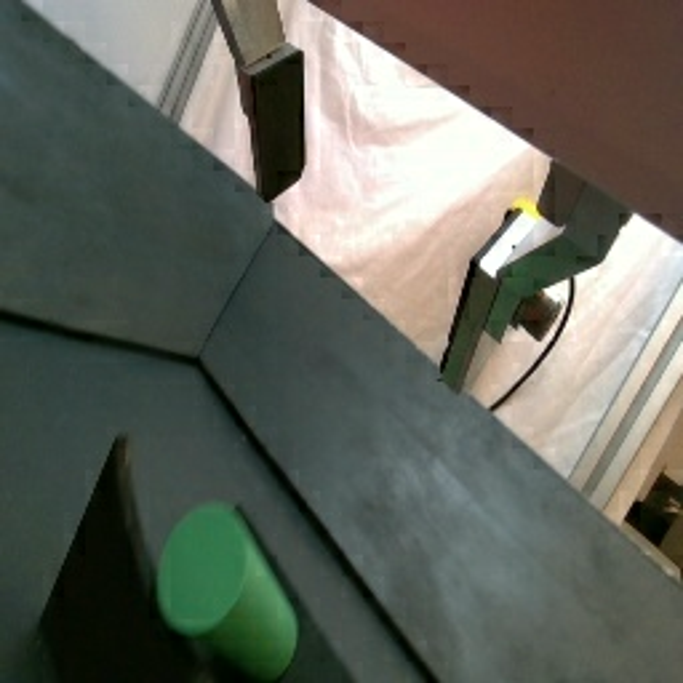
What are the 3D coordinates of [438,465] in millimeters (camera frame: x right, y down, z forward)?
(103, 89, 408)

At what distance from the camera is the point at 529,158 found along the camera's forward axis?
54.0cm

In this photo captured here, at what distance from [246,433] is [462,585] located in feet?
0.747

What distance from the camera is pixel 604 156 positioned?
64mm

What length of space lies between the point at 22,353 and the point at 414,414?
0.346m

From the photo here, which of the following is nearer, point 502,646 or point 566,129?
point 566,129

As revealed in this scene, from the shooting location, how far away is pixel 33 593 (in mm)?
188

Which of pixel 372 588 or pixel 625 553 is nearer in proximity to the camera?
pixel 372 588

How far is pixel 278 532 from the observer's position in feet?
1.121

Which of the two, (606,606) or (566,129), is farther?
(606,606)

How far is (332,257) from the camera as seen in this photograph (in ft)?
2.124

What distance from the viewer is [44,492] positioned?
0.755 feet

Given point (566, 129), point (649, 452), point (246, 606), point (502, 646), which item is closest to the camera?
point (566, 129)

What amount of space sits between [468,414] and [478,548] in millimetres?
112

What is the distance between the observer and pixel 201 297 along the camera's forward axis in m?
0.486

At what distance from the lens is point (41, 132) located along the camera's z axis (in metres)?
0.350

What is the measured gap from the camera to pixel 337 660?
218mm

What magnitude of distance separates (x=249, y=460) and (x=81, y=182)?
24.5 centimetres

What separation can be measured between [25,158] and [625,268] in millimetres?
612

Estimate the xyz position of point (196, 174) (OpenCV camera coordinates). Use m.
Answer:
(-0.165, -0.154, 0.502)

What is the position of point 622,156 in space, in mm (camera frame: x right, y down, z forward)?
(44, -21, 63)

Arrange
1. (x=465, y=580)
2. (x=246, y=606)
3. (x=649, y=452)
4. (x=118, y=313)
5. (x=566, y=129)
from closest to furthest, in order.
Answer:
(x=566, y=129) → (x=246, y=606) → (x=465, y=580) → (x=118, y=313) → (x=649, y=452)
